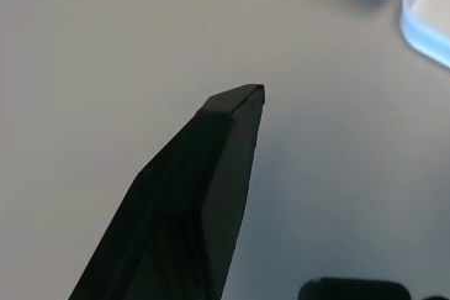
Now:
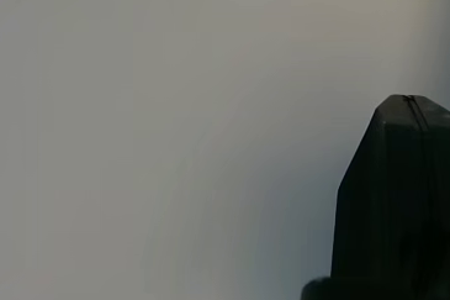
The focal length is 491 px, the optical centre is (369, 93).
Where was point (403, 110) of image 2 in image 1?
on the gripper
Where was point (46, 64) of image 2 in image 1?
out of view
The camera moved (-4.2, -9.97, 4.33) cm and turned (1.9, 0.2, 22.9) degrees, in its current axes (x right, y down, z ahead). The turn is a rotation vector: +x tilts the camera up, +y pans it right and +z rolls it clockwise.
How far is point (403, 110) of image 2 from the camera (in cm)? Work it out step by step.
Match in image 1: it moves with the camera, so can't triangulate
Depth by eye ≈ 10.2 cm
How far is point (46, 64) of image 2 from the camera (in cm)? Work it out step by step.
Match in image 1: out of view, so can't triangulate
Depth by eye ≈ 24.6 cm
